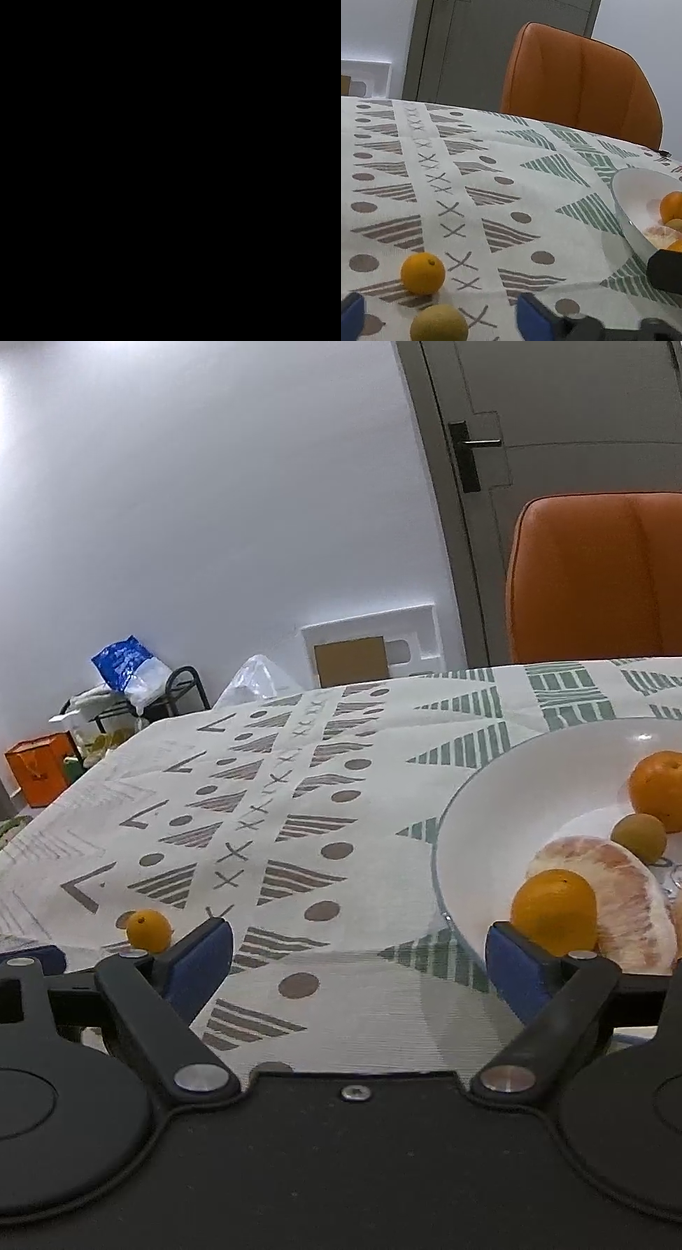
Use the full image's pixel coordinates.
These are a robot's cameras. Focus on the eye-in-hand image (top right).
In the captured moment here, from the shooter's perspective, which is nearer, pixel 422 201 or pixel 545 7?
pixel 422 201

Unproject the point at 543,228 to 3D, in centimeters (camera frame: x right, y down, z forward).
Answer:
(2.7, 4.7, 28.6)

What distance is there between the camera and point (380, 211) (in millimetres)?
234

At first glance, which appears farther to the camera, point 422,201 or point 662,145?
point 662,145

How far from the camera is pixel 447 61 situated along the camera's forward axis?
5.359 feet

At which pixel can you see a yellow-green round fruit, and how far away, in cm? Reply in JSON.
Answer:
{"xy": [440, 329], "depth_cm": 14.9}

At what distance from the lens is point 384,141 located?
35.1cm

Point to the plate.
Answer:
[625,203]

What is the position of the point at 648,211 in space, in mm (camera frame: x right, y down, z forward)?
(151, 40, 362)

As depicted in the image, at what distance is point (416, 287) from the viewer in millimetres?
182

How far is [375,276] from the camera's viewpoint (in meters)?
0.19

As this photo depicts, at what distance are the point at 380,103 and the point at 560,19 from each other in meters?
1.48

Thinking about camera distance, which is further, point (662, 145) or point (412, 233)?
point (662, 145)

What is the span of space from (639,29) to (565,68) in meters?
0.86

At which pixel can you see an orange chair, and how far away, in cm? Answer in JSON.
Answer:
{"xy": [582, 85], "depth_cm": 86.3}

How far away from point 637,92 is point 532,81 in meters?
0.33

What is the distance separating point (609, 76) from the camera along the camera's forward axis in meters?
0.87

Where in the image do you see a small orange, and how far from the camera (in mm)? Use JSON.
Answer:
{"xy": [423, 272], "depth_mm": 182}

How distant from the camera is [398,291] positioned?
0.609 ft

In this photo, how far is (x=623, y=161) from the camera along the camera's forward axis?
19.52 inches

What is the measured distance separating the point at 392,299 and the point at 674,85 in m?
1.33
